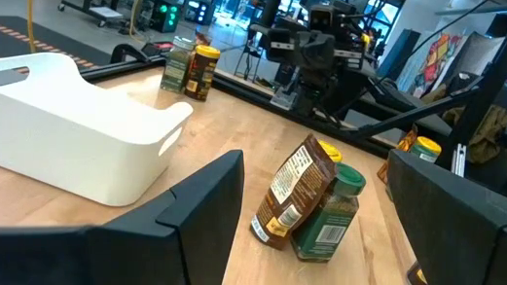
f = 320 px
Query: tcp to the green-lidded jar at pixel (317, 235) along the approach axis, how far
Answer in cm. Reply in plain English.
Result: The forward distance from the fingertips along the gripper's pointing direction to the green-lidded jar at pixel (317, 235) is 17.3 centimeters.
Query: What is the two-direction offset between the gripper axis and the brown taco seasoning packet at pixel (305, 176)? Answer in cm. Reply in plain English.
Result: Aligning the claw with the brown taco seasoning packet at pixel (305, 176) in the tool frame takes 1.0 centimeters to the right and 12.0 centimeters down.
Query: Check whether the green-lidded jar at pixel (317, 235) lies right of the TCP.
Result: Yes.
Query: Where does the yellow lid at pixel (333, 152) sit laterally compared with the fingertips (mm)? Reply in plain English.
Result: Laterally, the yellow lid at pixel (333, 152) lies away from the gripper tips by 44 millimeters to the right.
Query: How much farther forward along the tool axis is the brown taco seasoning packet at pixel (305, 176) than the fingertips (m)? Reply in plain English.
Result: Along the tool axis, the brown taco seasoning packet at pixel (305, 176) sits beyond the tool tip by 0.192 meters.
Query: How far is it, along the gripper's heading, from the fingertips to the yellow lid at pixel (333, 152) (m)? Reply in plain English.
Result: The remaining forward travel before the fingers are even with the yellow lid at pixel (333, 152) is 0.224 meters.
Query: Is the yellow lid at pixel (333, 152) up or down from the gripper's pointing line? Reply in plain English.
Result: In the gripper's frame, pointing straight at the yellow lid at pixel (333, 152) requires the gripper to move down.
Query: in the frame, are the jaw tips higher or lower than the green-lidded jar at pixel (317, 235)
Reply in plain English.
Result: The jaw tips are higher in the frame.
